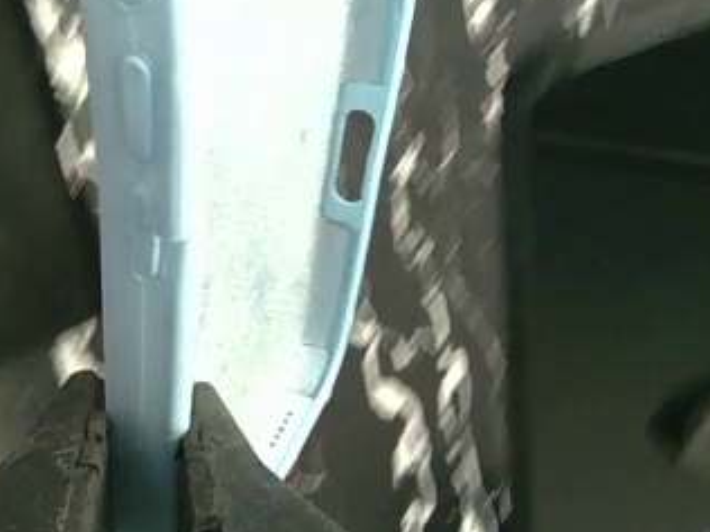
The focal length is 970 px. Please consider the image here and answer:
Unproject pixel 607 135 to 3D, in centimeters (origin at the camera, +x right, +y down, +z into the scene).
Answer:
(4.1, -2.2, 17.5)

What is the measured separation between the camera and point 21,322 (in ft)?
0.972

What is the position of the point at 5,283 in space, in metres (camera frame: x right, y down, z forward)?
(-0.110, 0.006, 0.293)

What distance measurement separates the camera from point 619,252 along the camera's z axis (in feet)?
0.630

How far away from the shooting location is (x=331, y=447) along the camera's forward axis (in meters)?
0.403

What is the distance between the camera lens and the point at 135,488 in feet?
0.392

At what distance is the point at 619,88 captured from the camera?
170 millimetres

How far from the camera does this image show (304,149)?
0.165 m

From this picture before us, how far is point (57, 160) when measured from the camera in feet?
1.016

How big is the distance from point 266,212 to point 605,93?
0.059m

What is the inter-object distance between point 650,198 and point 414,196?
269mm

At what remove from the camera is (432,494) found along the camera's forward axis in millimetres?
450

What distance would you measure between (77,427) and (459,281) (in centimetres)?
37.3

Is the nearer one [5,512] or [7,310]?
[5,512]

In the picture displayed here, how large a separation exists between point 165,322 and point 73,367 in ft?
0.716

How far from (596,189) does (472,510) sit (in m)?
0.319

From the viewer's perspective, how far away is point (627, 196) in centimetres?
18.5

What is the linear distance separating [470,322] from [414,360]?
46 millimetres

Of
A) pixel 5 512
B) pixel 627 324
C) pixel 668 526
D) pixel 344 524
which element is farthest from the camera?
pixel 344 524

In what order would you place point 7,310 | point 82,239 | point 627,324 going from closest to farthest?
point 627,324
point 7,310
point 82,239

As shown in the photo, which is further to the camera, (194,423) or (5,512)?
(194,423)

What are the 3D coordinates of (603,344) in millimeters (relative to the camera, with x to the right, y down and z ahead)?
(48, 16, 205)

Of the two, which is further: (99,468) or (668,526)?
(668,526)
